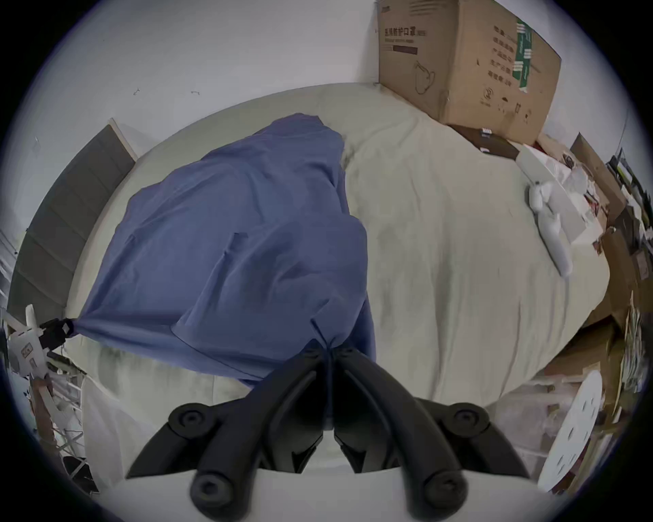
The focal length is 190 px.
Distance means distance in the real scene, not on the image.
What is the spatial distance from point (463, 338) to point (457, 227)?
0.479ft

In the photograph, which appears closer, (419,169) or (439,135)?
(419,169)

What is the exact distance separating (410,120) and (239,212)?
1.595 ft

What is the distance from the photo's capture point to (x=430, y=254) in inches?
8.17

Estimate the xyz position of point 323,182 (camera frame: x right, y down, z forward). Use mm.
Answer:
(-3, -102, 237)

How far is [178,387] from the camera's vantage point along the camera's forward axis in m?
0.152

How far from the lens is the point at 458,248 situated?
0.207 metres

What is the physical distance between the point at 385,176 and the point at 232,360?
31.2cm

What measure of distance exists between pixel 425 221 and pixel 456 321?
132 millimetres

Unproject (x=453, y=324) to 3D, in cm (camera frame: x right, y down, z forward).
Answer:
(13.3, 6.6, 16.8)

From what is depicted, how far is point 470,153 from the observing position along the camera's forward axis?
314mm

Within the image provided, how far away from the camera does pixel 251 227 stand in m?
0.219

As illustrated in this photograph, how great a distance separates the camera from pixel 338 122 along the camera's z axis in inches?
15.44

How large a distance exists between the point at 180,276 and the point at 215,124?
0.710 meters

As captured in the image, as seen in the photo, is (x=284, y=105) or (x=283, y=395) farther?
(x=284, y=105)

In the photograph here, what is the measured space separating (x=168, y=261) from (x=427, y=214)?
370 mm

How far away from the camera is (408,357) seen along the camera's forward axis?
6.29 inches

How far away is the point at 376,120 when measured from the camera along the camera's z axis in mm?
392

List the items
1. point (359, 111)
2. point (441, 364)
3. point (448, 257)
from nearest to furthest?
point (441, 364), point (448, 257), point (359, 111)

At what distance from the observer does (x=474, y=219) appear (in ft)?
0.743

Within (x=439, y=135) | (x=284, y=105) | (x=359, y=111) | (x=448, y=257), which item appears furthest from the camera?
(x=284, y=105)

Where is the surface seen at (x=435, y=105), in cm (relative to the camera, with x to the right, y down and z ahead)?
(32.4, -46.1, 38.7)

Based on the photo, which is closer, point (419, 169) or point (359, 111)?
point (419, 169)
